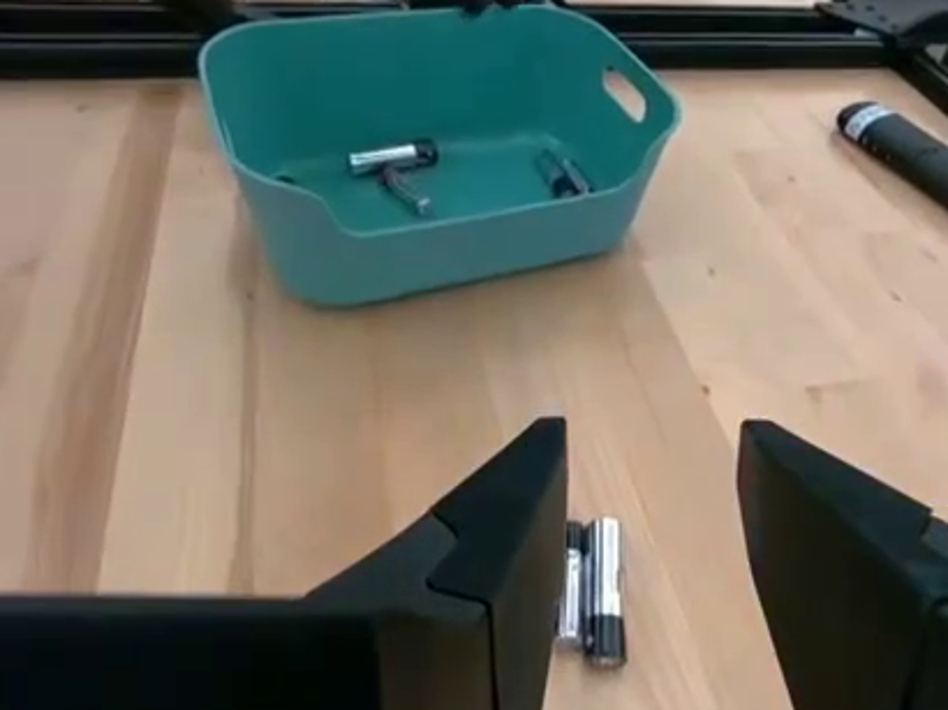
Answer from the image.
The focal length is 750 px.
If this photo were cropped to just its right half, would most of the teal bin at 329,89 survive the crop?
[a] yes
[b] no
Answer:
b
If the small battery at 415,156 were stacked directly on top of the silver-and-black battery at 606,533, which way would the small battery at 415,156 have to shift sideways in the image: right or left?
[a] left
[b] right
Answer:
b
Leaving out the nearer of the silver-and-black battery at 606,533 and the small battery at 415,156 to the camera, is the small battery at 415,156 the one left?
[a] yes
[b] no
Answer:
a
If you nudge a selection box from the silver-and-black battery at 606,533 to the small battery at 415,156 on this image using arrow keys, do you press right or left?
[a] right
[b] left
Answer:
b
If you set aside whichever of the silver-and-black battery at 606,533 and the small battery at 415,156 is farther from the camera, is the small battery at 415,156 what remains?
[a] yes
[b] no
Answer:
b
